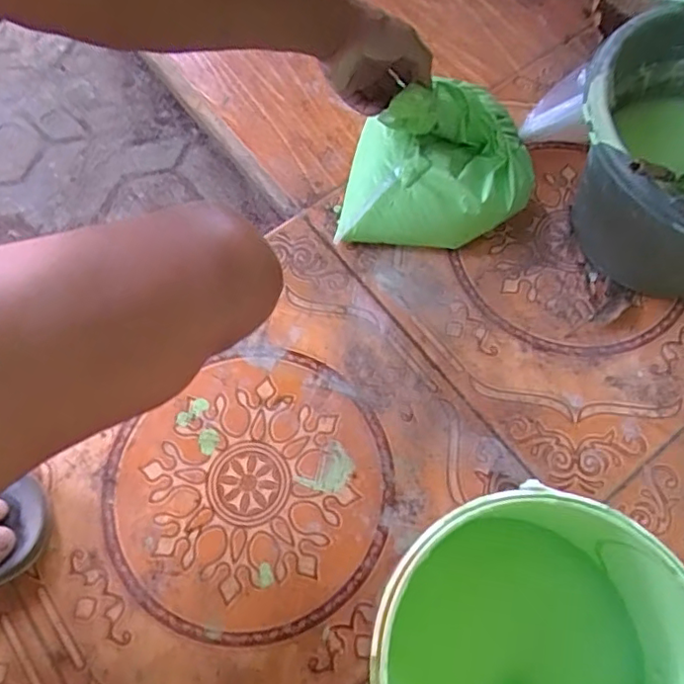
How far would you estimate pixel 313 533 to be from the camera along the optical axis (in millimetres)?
505

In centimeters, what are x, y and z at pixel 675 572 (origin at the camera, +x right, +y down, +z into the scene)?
(17.8, 12.3, 31.7)

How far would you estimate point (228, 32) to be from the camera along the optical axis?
0.401 m

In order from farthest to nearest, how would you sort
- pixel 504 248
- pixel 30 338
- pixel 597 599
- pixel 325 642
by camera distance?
pixel 504 248 → pixel 325 642 → pixel 597 599 → pixel 30 338

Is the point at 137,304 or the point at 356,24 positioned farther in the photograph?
the point at 356,24

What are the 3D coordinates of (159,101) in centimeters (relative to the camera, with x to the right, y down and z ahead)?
(-22.1, -29.2, 72.0)

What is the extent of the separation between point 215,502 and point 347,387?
0.155 meters

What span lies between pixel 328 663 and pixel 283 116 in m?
0.559

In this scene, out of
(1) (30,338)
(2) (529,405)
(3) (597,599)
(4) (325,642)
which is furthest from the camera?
(2) (529,405)

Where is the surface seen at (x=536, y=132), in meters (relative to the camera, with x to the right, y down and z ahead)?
(0.211, -0.228, 0.646)

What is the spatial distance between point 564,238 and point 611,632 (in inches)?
14.88

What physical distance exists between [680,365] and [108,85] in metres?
0.718

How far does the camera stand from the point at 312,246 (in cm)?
61.4

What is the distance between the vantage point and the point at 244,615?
1.582ft

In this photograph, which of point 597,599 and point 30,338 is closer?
point 30,338

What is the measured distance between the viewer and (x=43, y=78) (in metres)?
0.736

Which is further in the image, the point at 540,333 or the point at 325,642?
the point at 540,333

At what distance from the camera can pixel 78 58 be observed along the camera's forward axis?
747 millimetres

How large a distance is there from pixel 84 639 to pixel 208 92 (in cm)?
58.1

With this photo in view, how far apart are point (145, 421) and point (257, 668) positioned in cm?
22.8

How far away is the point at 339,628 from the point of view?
0.477 meters

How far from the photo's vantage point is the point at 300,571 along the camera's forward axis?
495mm

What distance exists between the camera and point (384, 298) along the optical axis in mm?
590
